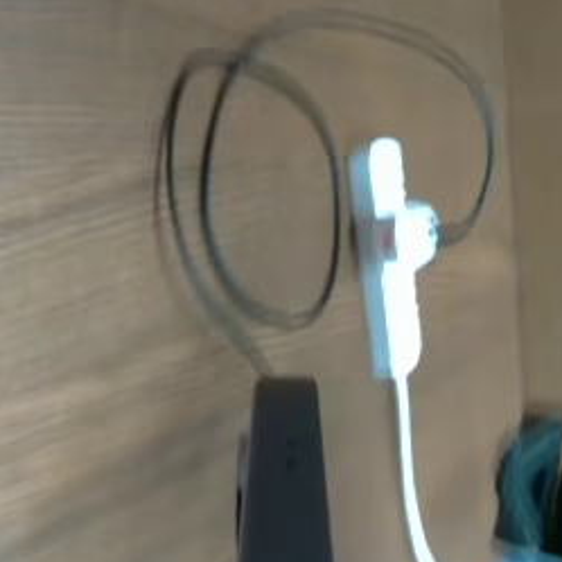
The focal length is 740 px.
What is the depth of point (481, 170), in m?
0.89
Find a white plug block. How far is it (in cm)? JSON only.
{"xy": [393, 220], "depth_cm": 62.9}
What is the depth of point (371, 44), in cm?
67.4
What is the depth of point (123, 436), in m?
0.46
